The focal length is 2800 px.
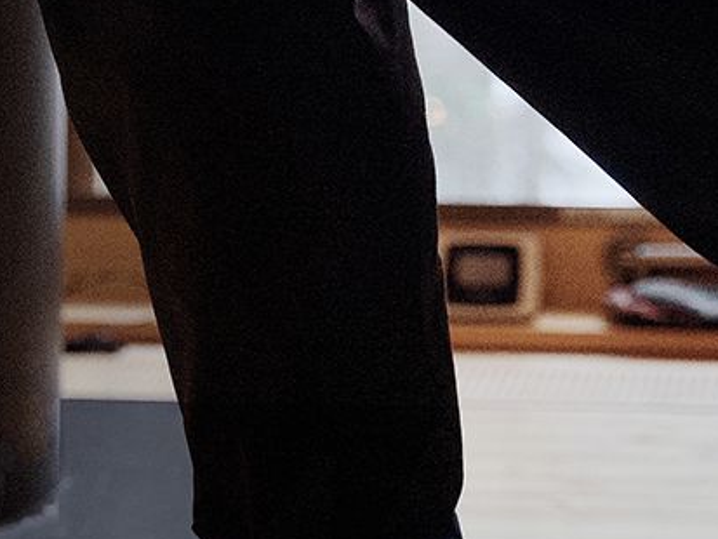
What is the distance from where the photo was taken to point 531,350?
286 cm

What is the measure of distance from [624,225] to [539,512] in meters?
0.92

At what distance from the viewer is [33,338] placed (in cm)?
202

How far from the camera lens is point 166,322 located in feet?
3.59

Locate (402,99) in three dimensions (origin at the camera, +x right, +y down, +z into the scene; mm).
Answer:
(16, -64, 1070)

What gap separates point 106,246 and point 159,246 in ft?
6.27

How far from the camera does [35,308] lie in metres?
2.02

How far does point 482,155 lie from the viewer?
120 inches

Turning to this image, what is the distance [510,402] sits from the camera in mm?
2569

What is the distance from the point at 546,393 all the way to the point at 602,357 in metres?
0.23

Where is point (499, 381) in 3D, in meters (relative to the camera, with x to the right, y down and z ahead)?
(0.13, 0.11, 2.68)

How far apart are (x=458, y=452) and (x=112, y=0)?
0.23m

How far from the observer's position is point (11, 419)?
6.58 feet

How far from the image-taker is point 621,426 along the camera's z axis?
2460 mm

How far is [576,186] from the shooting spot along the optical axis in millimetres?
3052

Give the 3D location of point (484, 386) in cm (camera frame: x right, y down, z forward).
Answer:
(12, 11, 265)
